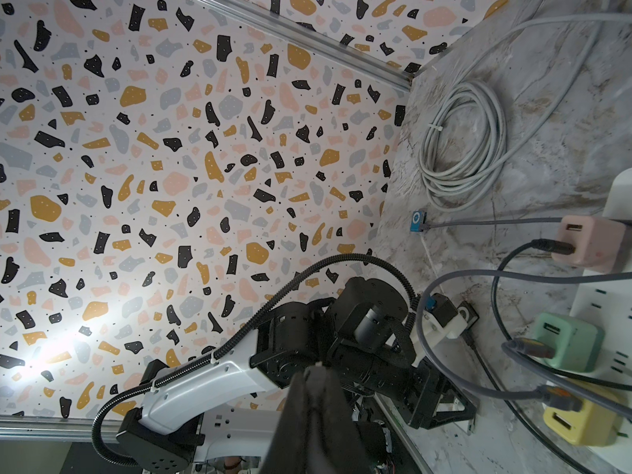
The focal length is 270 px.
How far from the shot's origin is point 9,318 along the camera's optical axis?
62.5 cm

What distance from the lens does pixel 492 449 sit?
1.073ft

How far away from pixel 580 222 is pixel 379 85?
653mm

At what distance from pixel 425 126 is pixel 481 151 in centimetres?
21.5

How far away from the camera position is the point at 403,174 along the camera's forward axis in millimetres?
651

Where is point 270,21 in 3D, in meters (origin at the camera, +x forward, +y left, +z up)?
(0.646, 0.111, 0.491)

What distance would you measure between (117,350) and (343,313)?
698mm

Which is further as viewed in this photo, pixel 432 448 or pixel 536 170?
pixel 432 448

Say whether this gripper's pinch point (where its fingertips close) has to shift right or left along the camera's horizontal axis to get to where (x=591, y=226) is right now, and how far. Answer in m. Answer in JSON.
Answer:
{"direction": "right", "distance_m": 0.227}

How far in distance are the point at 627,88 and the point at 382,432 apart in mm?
564

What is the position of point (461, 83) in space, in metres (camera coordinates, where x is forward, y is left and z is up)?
(0.465, -0.256, 0.252)

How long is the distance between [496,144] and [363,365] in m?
0.358

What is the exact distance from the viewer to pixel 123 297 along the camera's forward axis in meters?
0.676

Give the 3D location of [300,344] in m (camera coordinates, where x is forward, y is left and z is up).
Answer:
(0.275, 0.017, -0.103)

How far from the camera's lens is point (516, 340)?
0.220 m

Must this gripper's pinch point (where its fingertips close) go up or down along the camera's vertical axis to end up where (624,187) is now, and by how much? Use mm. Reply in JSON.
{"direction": "up", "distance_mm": 91}

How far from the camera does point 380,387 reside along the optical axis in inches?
12.44

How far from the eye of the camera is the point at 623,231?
22.2cm

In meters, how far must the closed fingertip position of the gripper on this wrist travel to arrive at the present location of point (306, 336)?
0.194

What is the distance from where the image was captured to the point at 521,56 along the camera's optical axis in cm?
39.7

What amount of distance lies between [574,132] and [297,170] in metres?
0.555

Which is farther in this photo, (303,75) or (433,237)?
(303,75)

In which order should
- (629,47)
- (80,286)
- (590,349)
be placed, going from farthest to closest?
(80,286)
(629,47)
(590,349)

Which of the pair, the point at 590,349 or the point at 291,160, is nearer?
the point at 590,349

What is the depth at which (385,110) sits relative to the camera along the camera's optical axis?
764 millimetres

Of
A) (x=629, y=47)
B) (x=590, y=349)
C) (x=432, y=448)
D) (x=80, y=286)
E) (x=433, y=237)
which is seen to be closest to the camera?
(x=590, y=349)

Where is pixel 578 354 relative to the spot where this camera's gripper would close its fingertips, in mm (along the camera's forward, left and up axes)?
(129, -221, -42)
